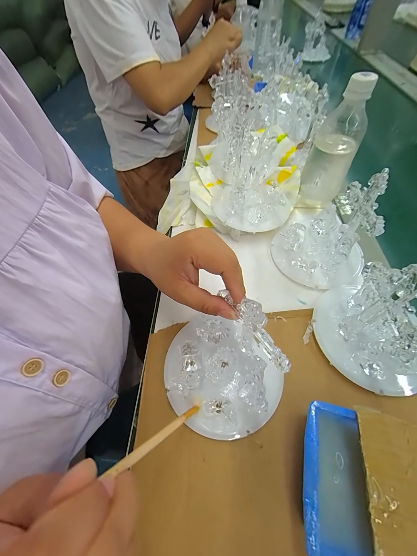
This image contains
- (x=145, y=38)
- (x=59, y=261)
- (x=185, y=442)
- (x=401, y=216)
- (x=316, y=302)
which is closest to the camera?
(x=59, y=261)

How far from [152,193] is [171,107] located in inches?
10.32

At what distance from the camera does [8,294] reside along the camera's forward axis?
0.519 feet

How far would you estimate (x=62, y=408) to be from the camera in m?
0.18

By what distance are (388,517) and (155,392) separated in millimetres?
203

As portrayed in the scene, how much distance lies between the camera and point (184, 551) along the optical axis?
0.17 m

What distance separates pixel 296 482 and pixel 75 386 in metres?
0.22

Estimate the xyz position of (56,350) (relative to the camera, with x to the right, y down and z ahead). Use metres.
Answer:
(-0.127, 0.060, 0.180)

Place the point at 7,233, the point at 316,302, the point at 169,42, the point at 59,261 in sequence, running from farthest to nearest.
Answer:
1. the point at 169,42
2. the point at 316,302
3. the point at 59,261
4. the point at 7,233

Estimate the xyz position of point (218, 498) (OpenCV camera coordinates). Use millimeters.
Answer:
(9, 195, 192)

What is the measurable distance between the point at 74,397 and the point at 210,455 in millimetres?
138

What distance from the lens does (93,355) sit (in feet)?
0.68

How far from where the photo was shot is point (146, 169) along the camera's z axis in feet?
2.33

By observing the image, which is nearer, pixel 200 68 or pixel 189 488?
pixel 189 488

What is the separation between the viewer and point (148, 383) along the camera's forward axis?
0.24m

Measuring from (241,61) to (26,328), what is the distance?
0.87 meters

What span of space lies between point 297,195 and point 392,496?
373 millimetres

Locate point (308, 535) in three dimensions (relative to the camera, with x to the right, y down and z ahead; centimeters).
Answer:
(6.7, 17.1, 14.4)

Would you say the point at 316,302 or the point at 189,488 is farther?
the point at 316,302

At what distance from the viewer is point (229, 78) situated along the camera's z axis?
536 millimetres

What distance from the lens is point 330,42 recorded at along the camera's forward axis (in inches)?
49.95

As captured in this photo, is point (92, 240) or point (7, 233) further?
point (92, 240)

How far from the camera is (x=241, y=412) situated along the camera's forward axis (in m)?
0.22
